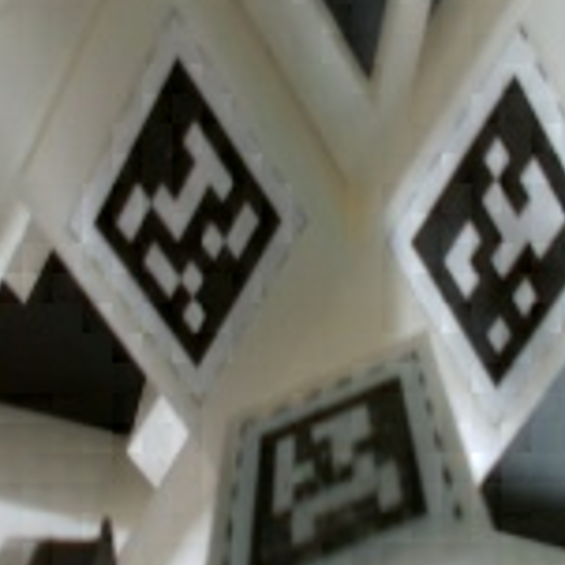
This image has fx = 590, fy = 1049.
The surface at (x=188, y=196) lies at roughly 3.4 inches from the camera.
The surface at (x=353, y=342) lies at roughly 3.6 inches from the camera.
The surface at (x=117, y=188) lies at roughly 3.4 inches from the camera.
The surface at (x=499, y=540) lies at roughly 8.4 inches from the camera.
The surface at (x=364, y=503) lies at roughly 2.5 inches from the camera.
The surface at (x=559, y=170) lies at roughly 3.2 inches from the camera.
